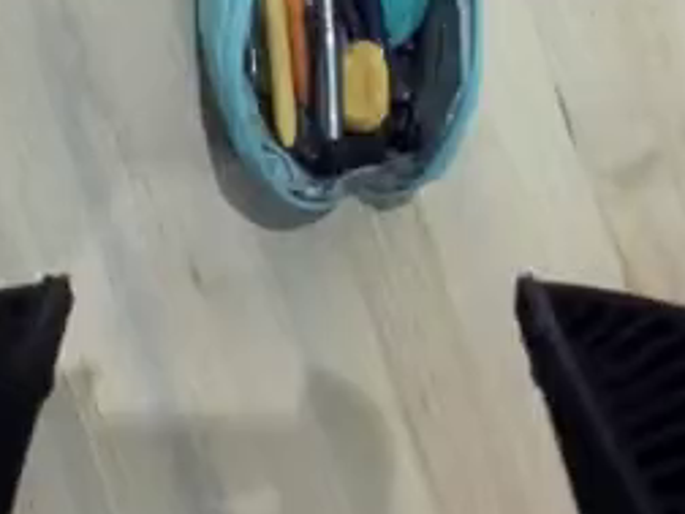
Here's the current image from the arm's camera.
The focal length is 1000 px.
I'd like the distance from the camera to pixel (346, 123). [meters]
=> 0.462 meters.
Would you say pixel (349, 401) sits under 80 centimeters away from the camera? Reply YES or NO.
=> YES.
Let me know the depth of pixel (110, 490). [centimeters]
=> 45.8 centimeters.
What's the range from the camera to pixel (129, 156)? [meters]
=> 0.469 meters.
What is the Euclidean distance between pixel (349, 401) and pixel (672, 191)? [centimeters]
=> 20.9 centimeters.
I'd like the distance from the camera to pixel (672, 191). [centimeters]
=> 54.2 centimeters.
